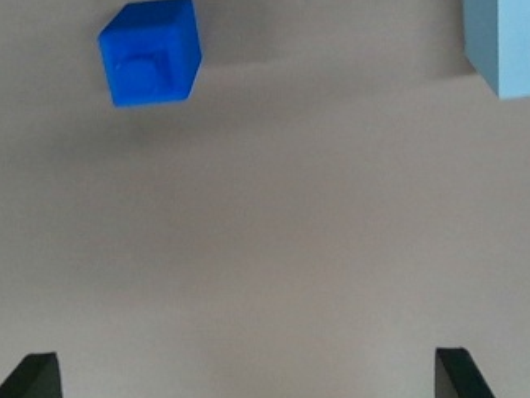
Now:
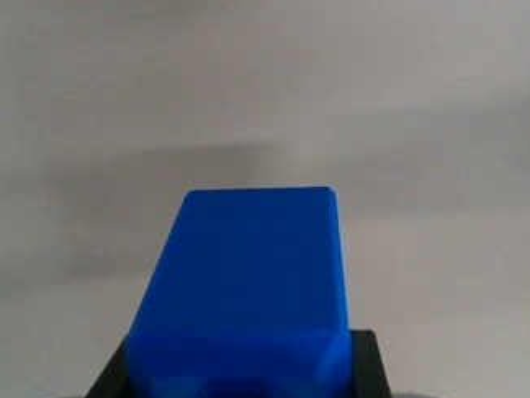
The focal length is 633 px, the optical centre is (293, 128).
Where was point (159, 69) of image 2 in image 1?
out of view
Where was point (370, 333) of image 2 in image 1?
on the gripper
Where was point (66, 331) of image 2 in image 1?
[115, 113]
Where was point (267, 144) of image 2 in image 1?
out of view
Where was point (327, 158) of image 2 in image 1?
out of view
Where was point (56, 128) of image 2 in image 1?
out of view
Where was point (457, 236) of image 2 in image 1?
[363, 41]
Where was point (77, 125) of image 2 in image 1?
out of view
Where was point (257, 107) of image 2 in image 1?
out of view
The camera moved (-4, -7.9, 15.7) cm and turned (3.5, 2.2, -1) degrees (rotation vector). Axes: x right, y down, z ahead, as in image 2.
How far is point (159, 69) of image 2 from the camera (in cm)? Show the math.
In image 1: out of view, so can't triangulate
Depth ≈ 24.6 cm
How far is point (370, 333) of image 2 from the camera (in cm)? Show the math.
In image 1: it moves with the camera, so can't triangulate
Depth ≈ 14.6 cm
